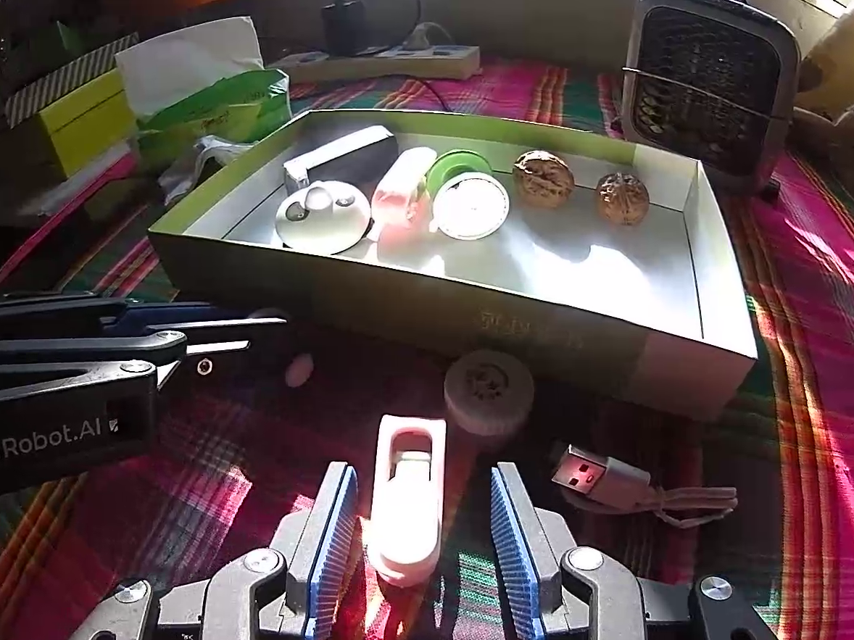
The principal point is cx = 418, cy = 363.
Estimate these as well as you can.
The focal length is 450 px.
### Where in 3D space is the walnut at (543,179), relative to the camera? Use the camera axes x right, y down, z forward and give the answer in cm.
(6.2, -9.0, 20.0)

### How many cm is the grey heater from the camera along each axis? The axes are x right, y down, z forward; give signed x, y, z.
(18.1, -18.0, 18.2)

### Express the location of the pink clip relative to the camera as a 3D vector in cm, with the axes being x right, y down, z forward.
(-0.3, 4.0, 9.9)

